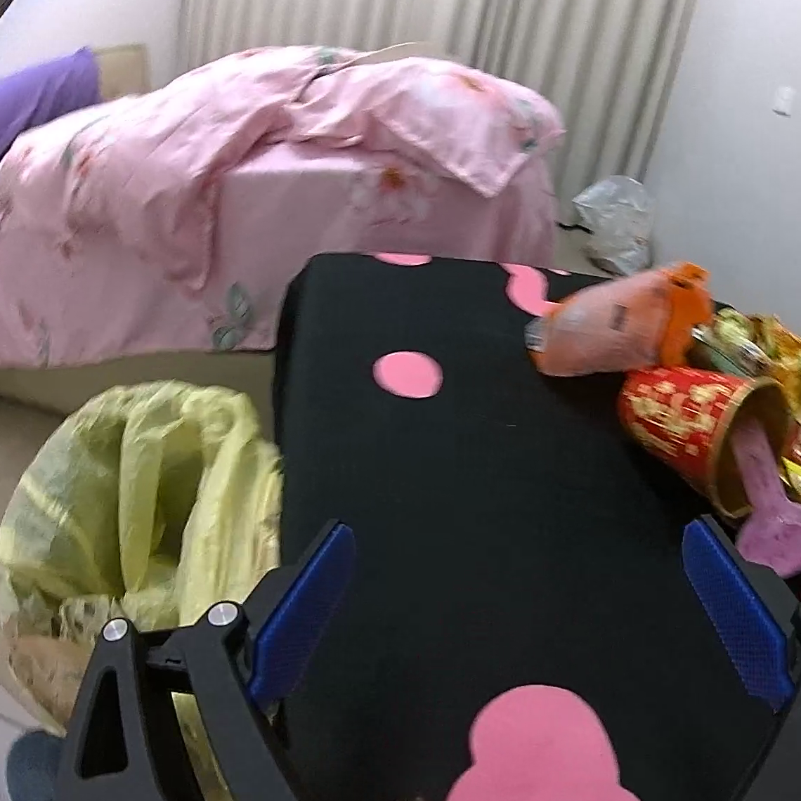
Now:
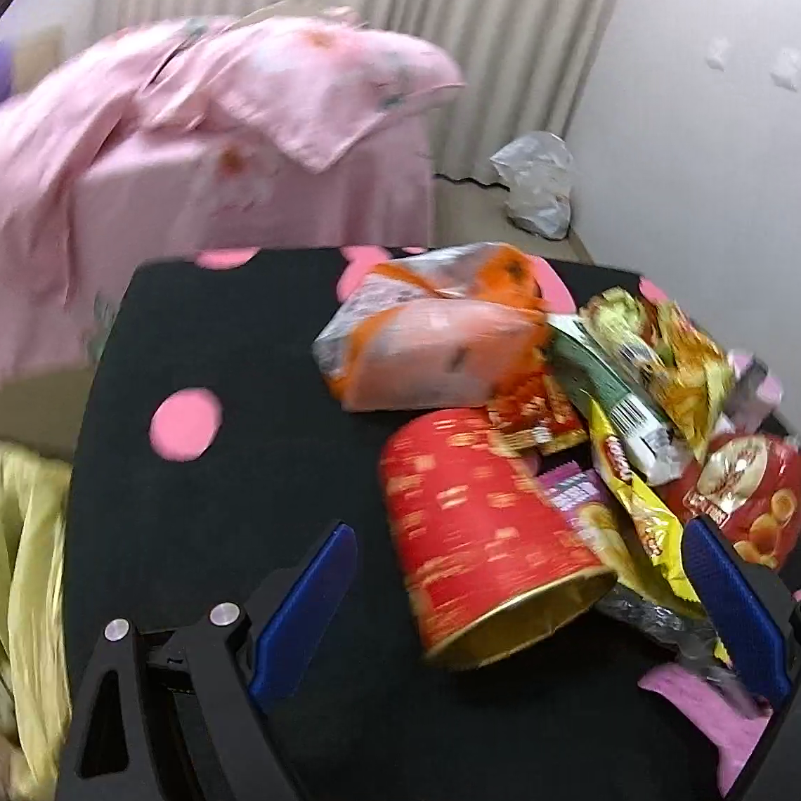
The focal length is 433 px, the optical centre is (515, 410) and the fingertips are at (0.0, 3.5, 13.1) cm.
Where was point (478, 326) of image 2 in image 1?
[658, 319]
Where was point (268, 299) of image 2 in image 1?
[454, 294]
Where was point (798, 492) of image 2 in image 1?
out of view
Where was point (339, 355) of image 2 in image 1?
[541, 336]
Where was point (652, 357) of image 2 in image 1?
[761, 354]
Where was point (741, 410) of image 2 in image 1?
out of view
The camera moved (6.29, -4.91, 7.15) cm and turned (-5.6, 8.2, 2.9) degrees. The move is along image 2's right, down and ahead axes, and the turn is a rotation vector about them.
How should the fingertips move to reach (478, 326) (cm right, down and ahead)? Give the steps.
In image 1: (658, 319)
Lens distortion: too large to triangulate
Depth by eye ≈ 19.1 cm
Right of the camera = (x - centre x) * depth / focal length = (478 - 515) * 19.1 / 433 = -1.6 cm
Down from the camera = (y - centre y) * depth / focal length = (326 - 410) * 19.1 / 433 = -3.7 cm
From the fingertips = (right, down, depth) - fingertips = (-1.6, -3.7, 19.1) - (0.0, 3.5, 13.1) = (-1.6, -7.2, 6.0) cm
Between the fingers? no
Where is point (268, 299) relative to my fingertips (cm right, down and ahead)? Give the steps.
In image 1: (454, 294)
Lens distortion: too large to triangulate
Depth by eye ≈ 25.0 cm
Right of the camera ≈ -16.7 cm
Down from the camera ≈ -7.5 cm
From the fingertips = (right, down, depth) - fingertips = (-16.7, -7.5, 25.0) - (0.0, 3.5, 13.1) = (-16.7, -11.0, 11.9) cm
Between the fingers? no
